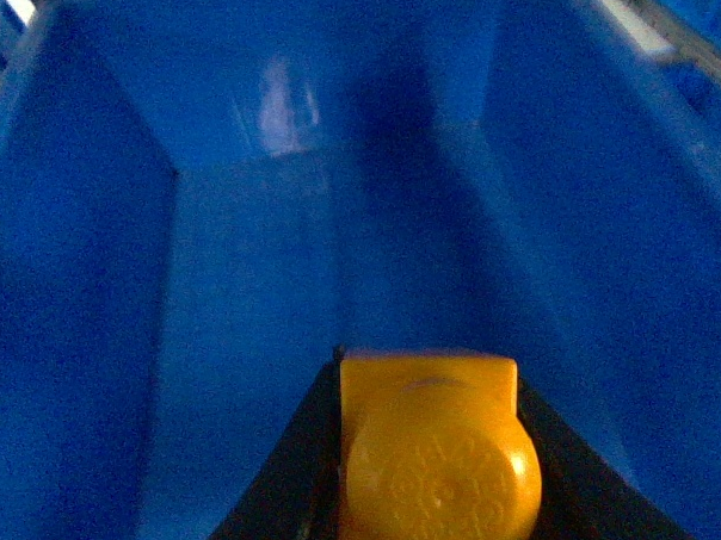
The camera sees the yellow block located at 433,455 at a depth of 64 mm.
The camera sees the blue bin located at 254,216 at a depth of 428 mm.
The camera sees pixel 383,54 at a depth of 418 mm.
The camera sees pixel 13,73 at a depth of 299 mm.
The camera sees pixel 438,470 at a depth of 64 mm.
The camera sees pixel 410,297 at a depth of 364 mm.
